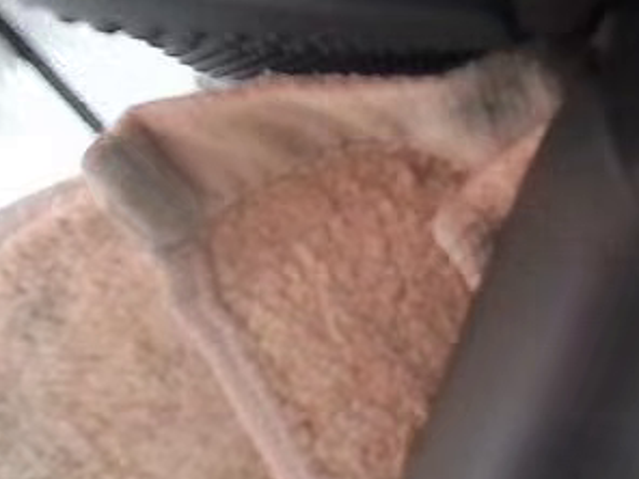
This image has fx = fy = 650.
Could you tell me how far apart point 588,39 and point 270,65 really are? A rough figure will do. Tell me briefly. The straight-line distance between point 588,39 and point 270,65 is 37 mm.
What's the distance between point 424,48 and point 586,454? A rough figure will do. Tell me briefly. The segment joining point 424,48 and point 586,454 has a length of 46 mm.
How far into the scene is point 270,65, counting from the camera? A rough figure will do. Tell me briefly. The distance between the lens and point 270,65 is 80 mm.
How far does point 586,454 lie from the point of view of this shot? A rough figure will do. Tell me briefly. Point 586,454 sits 61 mm from the camera.
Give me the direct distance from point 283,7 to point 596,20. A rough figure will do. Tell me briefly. A straight line from point 283,7 to point 596,20 would be 30 mm long.
